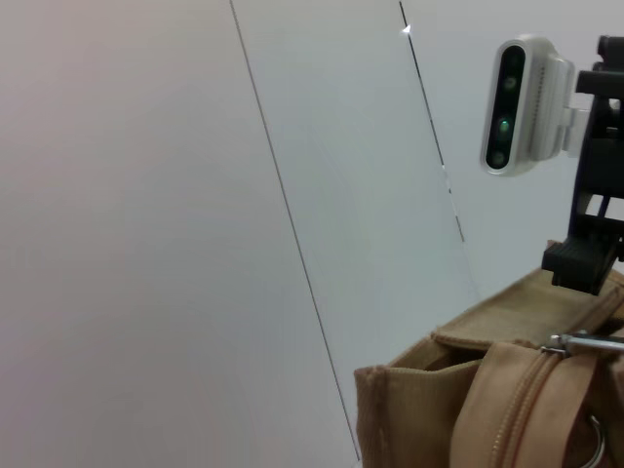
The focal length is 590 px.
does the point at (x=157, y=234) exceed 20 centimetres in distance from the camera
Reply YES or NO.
YES
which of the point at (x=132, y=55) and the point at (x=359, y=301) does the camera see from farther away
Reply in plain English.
Given the point at (x=132, y=55) and the point at (x=359, y=301), the farther one from the lens is the point at (x=359, y=301).
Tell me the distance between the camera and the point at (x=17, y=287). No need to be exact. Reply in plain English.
The point at (x=17, y=287) sits 41 centimetres from the camera.
